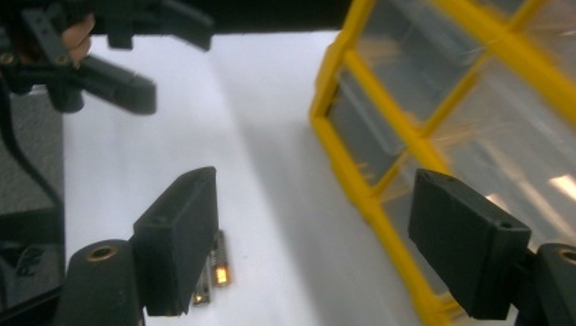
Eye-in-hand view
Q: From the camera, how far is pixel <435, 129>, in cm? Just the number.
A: 24.5
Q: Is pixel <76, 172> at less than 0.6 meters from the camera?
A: Yes.
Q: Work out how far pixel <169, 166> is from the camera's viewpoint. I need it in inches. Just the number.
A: 12.8
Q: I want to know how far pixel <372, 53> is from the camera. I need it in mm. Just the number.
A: 293
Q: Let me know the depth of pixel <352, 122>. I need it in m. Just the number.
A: 0.341
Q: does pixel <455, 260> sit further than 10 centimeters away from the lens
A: No.
